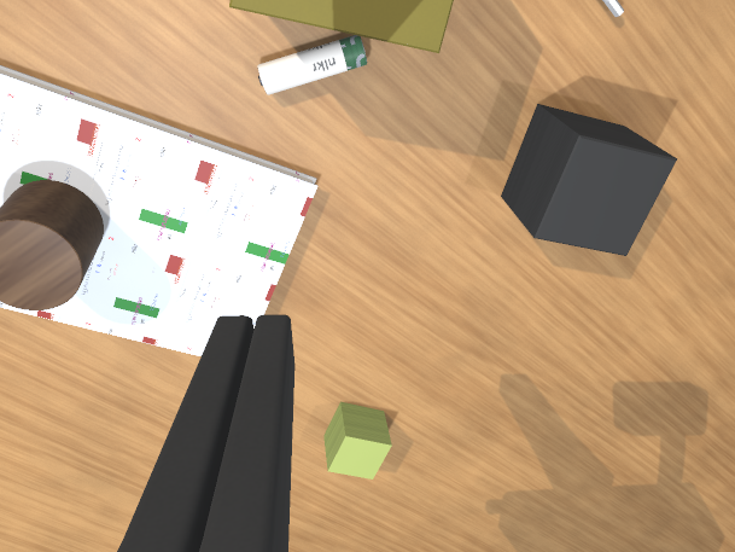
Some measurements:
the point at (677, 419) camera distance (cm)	47.3
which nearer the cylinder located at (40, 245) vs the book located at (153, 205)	cylinder
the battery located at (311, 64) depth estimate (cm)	29.2
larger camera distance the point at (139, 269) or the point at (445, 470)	point at (445, 470)
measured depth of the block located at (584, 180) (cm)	29.8
